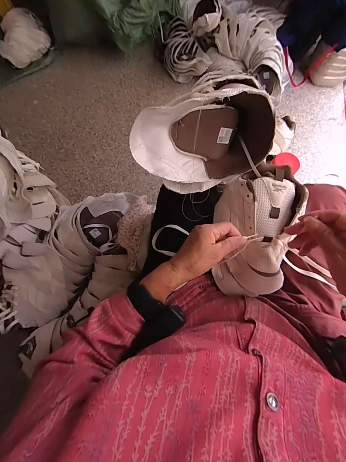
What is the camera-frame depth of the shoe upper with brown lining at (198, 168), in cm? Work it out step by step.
Opposite edges: (144, 169), (270, 96)
Physical size across the view ≈ 24.9 cm
Size in the image = √((270 − 144)² + (169 − 96)²) = 146 px
Focal length ≈ 210 px
Distance from the camera = focal length × physical size / size in the image = 210 × 24.9 / 146 = 35.8 cm
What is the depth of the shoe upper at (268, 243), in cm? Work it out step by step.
Opposite edges: (272, 164), (231, 294)
Physical size across the view ≈ 24.1 cm
Size in the image = √((272 − 231)² + (294 − 164)²) = 136 px
Distance from the camera = focal length × physical size / size in the image = 210 × 24.1 / 136 = 37.2 cm
